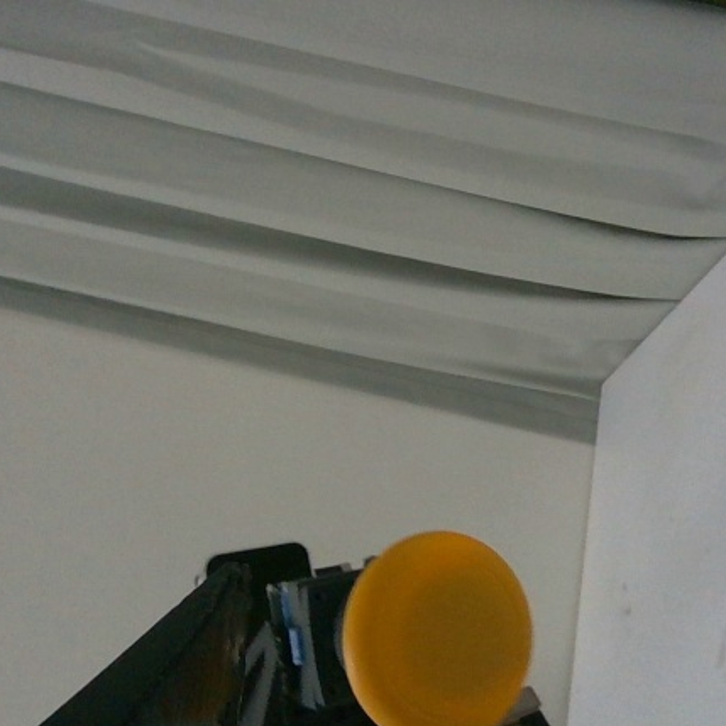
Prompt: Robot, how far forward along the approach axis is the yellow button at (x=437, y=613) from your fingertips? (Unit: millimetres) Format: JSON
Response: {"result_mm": 10}

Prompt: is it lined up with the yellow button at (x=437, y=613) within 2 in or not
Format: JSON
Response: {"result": true}

